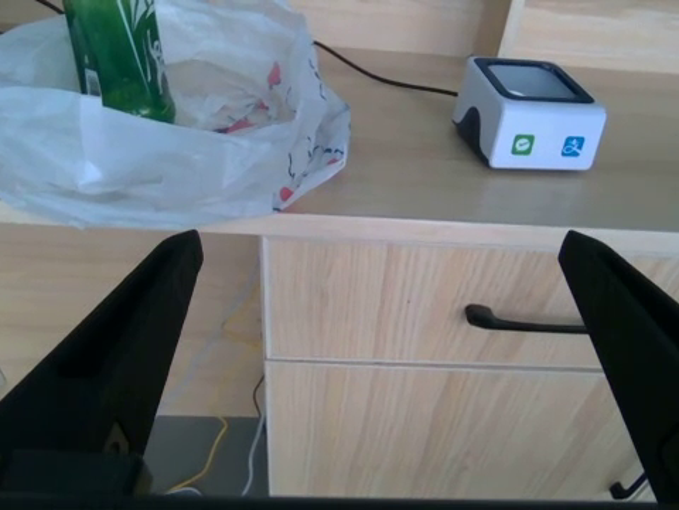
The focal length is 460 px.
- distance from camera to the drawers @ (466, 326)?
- 379 mm
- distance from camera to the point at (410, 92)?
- 547 mm
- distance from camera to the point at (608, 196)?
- 359 mm
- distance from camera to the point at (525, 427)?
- 463 mm
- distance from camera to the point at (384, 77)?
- 590 mm
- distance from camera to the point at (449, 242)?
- 324 mm
